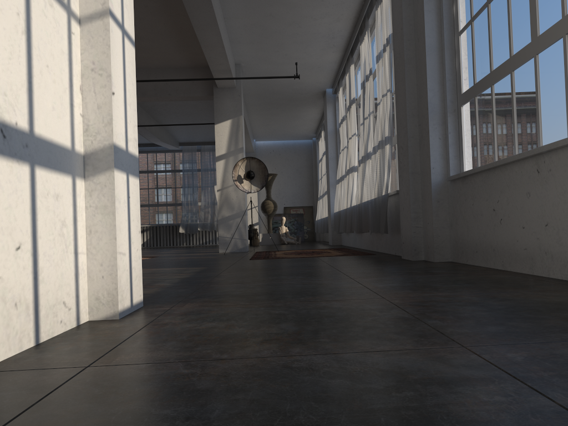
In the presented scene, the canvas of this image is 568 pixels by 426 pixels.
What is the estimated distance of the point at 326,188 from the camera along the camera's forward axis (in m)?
13.2

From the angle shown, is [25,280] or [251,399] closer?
[251,399]

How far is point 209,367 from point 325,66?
10.2 m

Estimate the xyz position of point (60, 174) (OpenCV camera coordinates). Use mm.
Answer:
(-988, -199, 1986)

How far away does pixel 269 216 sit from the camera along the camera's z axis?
1613 cm

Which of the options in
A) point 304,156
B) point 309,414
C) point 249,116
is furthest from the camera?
point 304,156

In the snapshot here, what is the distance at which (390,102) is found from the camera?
6.54 metres

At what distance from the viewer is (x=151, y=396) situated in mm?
1118

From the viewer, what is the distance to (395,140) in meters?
6.97

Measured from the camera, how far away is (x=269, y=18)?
8.23 meters

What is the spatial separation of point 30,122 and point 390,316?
1.55 meters

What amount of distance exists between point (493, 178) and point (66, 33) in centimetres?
323

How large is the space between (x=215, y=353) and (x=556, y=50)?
3.05 meters

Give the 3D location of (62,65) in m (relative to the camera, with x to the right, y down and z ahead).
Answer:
(-1.01, -0.66, 2.04)

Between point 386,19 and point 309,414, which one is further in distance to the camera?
point 386,19

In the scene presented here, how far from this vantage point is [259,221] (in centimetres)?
1923

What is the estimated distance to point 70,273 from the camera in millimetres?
2040

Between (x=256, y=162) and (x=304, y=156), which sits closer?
(x=256, y=162)

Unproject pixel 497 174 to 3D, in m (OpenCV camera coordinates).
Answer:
(1.55, -0.40, 3.94)

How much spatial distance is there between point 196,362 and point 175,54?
935 cm

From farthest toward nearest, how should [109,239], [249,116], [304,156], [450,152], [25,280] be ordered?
[304,156], [249,116], [450,152], [109,239], [25,280]

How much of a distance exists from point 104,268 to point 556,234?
269cm

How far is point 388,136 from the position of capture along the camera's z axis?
258 inches
